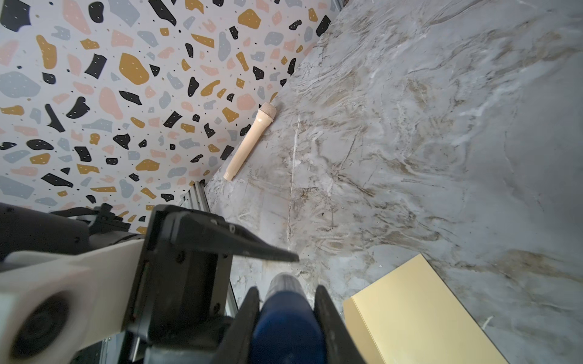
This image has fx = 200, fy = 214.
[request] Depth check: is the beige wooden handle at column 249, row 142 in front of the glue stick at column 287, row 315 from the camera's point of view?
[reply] no
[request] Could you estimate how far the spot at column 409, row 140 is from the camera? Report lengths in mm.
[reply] approx. 334 millimeters
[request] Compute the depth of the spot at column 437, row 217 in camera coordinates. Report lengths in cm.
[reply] approx. 27.3 centimeters
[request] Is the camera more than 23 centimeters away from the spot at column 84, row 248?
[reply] no
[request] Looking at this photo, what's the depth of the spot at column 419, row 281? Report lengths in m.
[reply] approx. 0.258 meters
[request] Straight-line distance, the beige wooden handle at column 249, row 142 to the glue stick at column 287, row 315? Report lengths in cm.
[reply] approx. 53.8 centimeters
